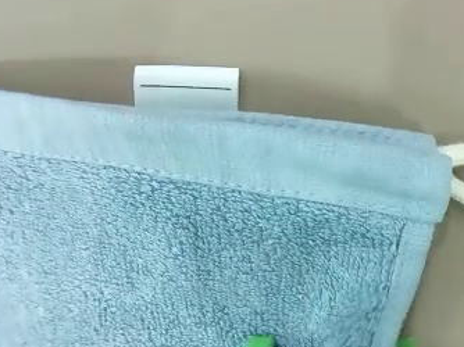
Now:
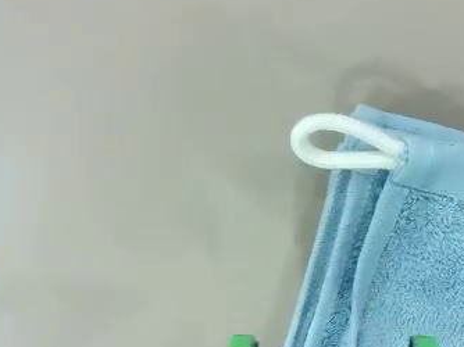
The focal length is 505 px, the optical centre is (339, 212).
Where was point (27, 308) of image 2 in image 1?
out of view
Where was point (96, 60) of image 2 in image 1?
out of view
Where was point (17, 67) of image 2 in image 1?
out of view
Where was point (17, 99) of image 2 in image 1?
out of view
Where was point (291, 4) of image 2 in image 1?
out of view
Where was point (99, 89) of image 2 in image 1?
out of view
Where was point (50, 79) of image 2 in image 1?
out of view
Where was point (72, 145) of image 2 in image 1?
out of view
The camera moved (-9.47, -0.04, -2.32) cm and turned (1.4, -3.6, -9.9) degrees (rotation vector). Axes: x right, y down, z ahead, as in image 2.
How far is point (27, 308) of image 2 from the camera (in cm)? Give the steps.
In image 1: out of view, so can't triangulate
Estimated depth ≈ 22.3 cm
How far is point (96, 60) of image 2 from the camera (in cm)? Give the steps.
In image 1: out of view, so can't triangulate
Estimated depth ≈ 17.7 cm
